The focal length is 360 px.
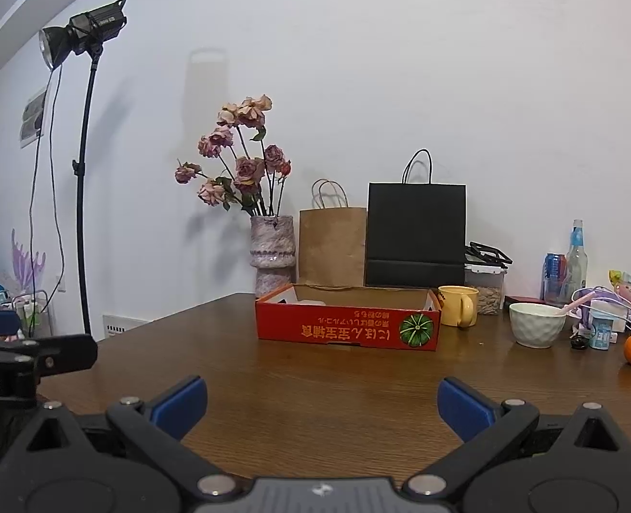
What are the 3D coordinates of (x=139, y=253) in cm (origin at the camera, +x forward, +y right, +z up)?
(132.3, -70.6, 2.4)

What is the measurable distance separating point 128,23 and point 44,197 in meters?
1.029

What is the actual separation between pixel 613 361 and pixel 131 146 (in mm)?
1682

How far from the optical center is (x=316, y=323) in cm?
61.8

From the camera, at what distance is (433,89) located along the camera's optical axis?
93.4 centimetres

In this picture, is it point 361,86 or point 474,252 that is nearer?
point 474,252

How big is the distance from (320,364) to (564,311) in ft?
1.550

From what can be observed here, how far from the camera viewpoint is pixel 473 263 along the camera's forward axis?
839 millimetres

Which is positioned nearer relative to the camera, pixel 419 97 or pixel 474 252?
pixel 474 252

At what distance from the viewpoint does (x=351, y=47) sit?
1001 millimetres

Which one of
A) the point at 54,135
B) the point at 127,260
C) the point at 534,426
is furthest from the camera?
the point at 54,135

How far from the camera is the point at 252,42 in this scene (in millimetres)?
1107

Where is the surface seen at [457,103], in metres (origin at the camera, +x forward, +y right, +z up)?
(0.917, 0.403, 0.451)

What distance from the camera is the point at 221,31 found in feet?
3.749

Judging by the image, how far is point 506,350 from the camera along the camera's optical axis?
56.4 centimetres

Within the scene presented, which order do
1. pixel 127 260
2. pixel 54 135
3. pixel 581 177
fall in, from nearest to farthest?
pixel 581 177 → pixel 127 260 → pixel 54 135

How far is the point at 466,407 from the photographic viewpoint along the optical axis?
0.335ft

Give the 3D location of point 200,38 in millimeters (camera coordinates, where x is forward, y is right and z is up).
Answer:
(1175, -450, 870)

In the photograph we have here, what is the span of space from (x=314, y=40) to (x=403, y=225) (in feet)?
2.281

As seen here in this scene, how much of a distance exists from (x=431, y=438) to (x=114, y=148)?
157.8 cm

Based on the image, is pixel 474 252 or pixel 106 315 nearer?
pixel 474 252

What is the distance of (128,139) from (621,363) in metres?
1.734

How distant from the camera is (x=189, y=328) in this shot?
713 mm
